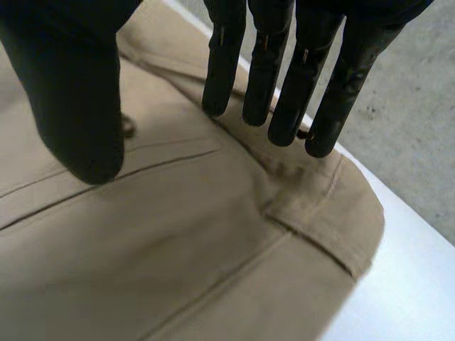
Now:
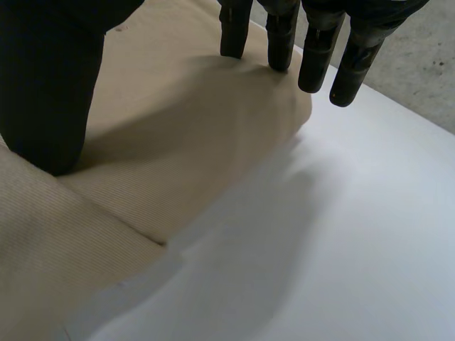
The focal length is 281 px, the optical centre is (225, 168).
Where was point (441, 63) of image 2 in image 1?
[373, 110]
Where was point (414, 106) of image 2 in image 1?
[346, 143]
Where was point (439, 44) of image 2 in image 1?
[374, 92]
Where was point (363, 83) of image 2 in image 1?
[307, 113]
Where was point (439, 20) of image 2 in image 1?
[376, 71]
